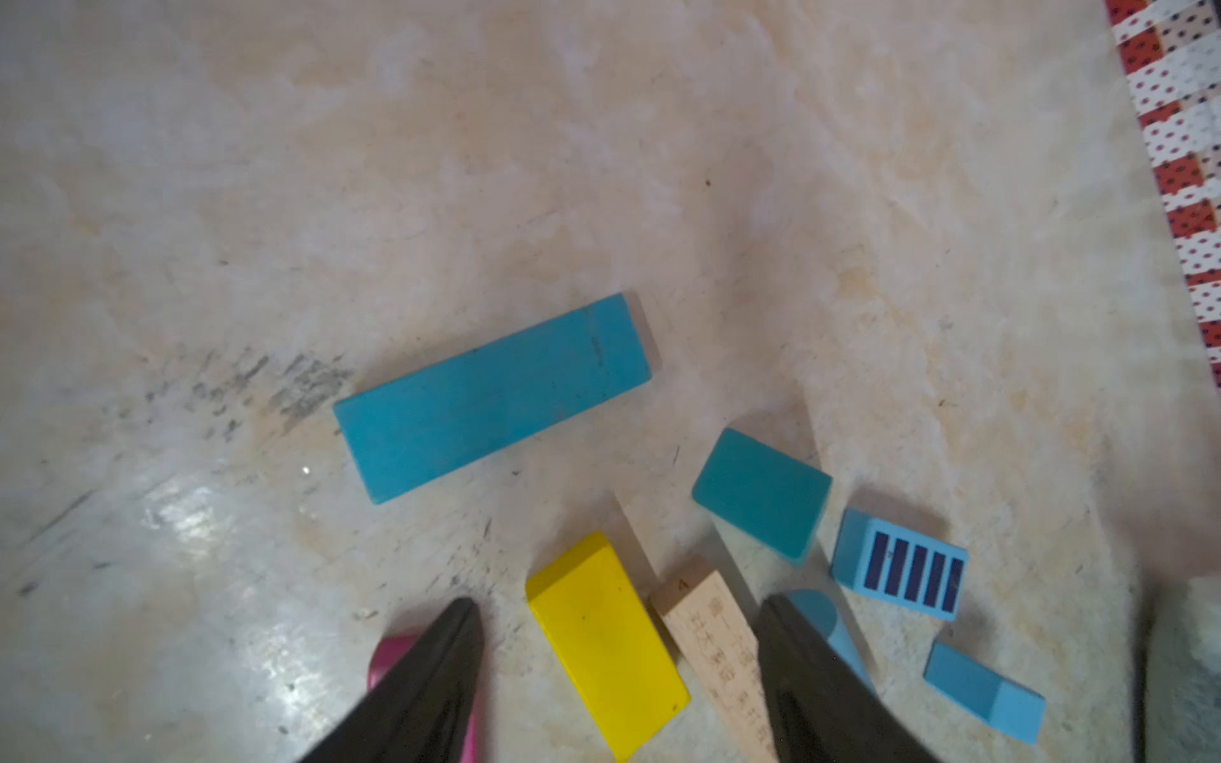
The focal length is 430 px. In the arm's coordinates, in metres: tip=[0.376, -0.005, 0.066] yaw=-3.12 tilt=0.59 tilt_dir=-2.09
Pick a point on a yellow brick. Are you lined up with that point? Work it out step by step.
Yellow brick: pixel (604, 645)
Spot straight below the gripper: (570, 549)
Offset right in the image ≈ 0.009 m
Offset up in the image ≈ -0.026 m
Image right, in the arm's axes = (cos(yaw), sin(yaw)) = (cos(-3.12), sin(-3.12)) = (-1.000, -0.022)
Image up, in the arm's axes = (-sin(yaw), cos(yaw)) = (0.022, -1.000)
Move = offset right × image right + offset up × image up = 0.009 × (-1.000, -0.022) + (-0.026) × (0.022, -1.000) = (-0.010, 0.026) m
Goal = tip + move = (0.376, -0.005) + (-0.010, 0.026) = (0.366, 0.021) m
Length of the move = √((-0.010)² + 0.026²) = 0.028 m
Lined up (within 0.02 m)? 0.028 ≥ 0.02, so no
